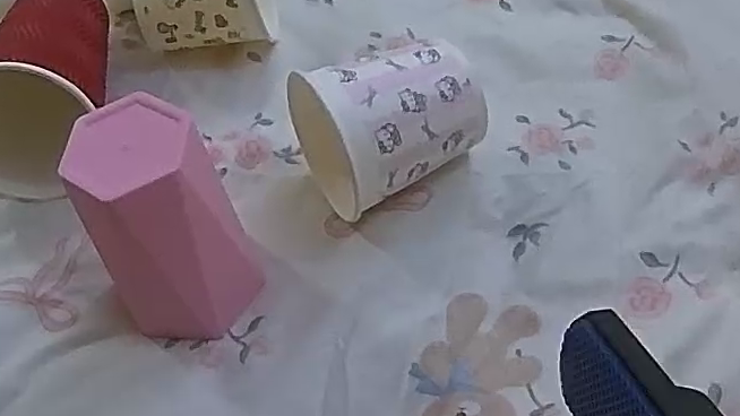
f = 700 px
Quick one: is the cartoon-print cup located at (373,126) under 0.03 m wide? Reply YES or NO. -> NO.
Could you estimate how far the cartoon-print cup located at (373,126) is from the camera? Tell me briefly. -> About 0.280 m from the camera.
